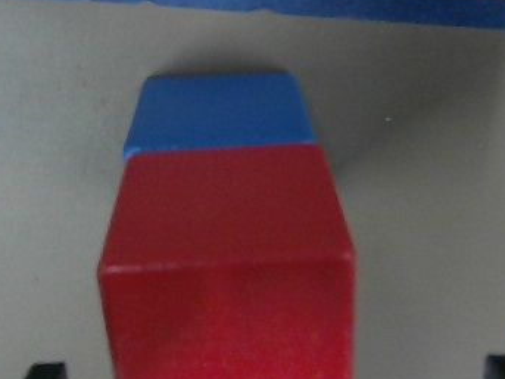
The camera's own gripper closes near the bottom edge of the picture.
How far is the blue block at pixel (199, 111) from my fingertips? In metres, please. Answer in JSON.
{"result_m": 0.072}

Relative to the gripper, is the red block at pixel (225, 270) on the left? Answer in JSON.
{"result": true}

